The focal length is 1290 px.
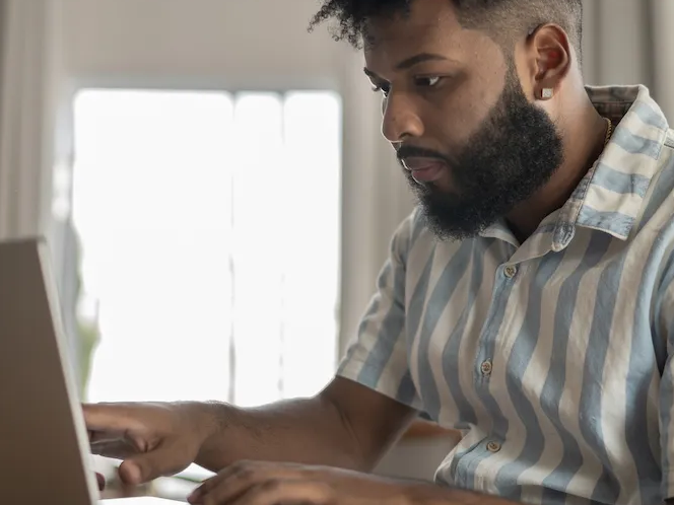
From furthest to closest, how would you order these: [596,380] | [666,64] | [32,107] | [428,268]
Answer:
[32,107]
[666,64]
[428,268]
[596,380]

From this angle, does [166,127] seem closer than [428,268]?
No

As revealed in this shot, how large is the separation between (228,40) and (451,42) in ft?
13.1

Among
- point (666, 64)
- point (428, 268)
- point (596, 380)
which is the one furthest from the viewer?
point (666, 64)

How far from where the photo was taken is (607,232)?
127cm

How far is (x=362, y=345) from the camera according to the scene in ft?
5.36

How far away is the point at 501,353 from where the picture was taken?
134 cm

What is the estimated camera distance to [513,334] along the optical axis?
52.6 inches

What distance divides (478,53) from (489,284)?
0.26 metres

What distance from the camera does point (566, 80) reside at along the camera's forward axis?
1433 millimetres

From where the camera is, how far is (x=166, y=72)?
207 inches

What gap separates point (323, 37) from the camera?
528 centimetres

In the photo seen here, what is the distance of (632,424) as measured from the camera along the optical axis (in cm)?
124

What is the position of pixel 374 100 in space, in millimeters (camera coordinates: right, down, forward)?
(140, -574, 4853)

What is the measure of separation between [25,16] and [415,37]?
3.86 metres

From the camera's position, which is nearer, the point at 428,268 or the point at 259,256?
the point at 428,268

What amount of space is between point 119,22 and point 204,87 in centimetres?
44

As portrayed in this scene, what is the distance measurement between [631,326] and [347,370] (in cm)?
49

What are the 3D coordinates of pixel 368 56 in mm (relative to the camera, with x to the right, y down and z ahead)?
(36, -220, 1436)

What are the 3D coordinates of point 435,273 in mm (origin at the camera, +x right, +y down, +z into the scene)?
(119, 25, 1548)

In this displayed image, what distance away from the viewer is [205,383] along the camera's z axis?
209 inches

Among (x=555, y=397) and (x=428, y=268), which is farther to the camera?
(x=428, y=268)

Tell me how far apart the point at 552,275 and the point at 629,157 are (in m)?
0.14
